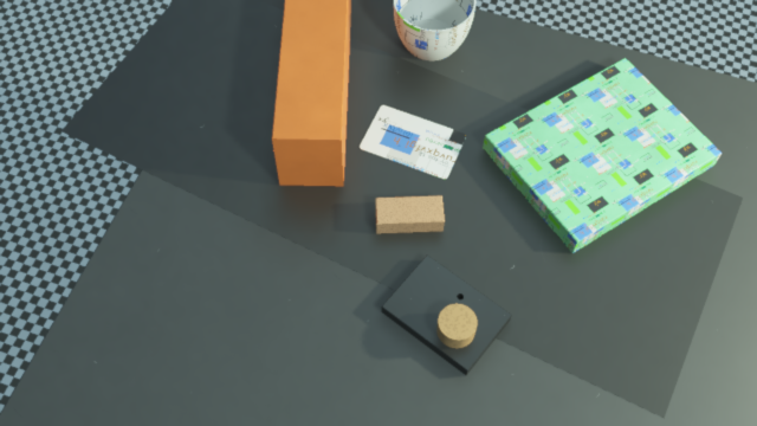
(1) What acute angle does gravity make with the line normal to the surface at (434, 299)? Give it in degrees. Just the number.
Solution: 0
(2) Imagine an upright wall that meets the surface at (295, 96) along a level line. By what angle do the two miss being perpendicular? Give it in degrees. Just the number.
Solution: 0
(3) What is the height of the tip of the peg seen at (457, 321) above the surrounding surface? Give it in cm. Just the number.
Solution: 1.8
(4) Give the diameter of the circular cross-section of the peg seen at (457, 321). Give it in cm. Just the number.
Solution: 3.1
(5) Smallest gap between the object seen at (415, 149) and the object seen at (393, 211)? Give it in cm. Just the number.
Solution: 2.8
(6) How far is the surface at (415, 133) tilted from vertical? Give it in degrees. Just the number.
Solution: 90
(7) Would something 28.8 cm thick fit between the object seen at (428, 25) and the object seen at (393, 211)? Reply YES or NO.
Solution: NO
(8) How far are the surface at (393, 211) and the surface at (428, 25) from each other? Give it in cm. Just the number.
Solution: 22.8
